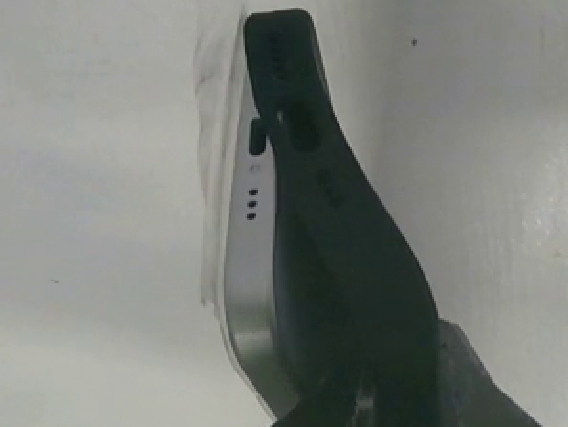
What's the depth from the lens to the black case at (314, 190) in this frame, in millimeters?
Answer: about 113 mm
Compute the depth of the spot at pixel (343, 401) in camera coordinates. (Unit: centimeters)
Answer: about 9.9 cm
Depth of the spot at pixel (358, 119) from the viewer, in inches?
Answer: about 9.1 in
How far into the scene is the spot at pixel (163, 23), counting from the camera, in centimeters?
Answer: about 24.8 cm
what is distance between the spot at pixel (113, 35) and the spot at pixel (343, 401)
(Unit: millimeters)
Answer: about 189 mm
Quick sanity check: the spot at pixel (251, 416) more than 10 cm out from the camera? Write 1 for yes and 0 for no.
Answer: 1
